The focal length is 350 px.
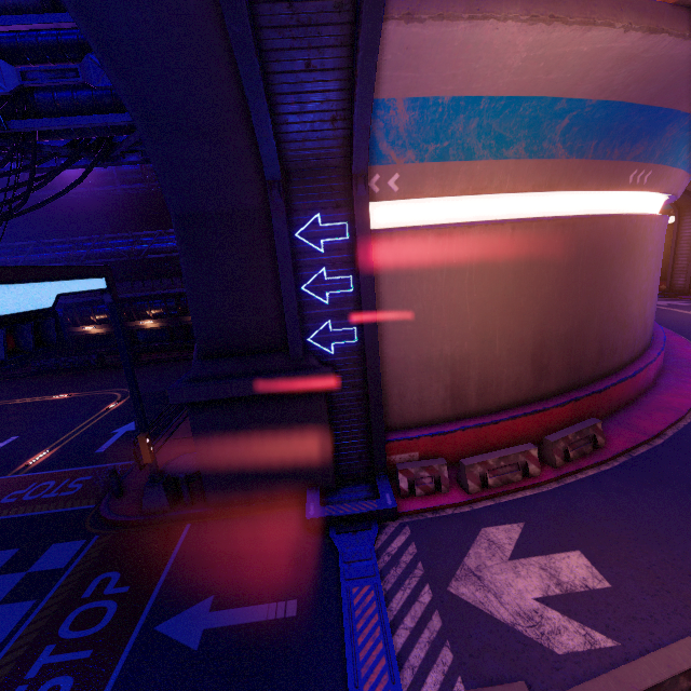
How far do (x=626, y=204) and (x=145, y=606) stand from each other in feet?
65.4

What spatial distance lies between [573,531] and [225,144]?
1255cm

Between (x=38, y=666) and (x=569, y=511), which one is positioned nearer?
(x=38, y=666)

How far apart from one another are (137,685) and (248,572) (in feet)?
8.50

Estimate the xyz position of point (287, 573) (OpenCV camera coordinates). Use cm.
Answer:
(-136, 538, 813)

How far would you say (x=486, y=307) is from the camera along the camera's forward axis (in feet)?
36.4

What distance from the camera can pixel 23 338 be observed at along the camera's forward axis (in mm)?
6285

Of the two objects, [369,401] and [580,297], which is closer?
[369,401]

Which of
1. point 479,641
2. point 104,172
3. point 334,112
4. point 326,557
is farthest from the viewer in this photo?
point 104,172

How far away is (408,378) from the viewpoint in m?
11.1

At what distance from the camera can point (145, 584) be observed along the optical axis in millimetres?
8195

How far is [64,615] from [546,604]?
1028 cm

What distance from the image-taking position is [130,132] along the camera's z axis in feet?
32.2

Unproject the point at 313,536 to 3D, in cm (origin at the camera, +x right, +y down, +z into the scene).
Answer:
(-85, 507, 919)

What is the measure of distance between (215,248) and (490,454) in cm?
979

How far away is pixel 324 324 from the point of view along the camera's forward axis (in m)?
9.75

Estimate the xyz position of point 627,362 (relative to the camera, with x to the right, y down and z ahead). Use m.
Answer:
(12.51, 0.74, 15.31)

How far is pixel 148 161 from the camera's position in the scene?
11.5 m

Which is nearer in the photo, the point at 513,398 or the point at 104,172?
the point at 513,398

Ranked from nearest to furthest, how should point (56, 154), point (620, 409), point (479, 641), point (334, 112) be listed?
point (479, 641)
point (334, 112)
point (56, 154)
point (620, 409)

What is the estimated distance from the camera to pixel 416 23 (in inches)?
244

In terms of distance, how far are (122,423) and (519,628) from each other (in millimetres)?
18306

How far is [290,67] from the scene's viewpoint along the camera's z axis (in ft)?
21.4
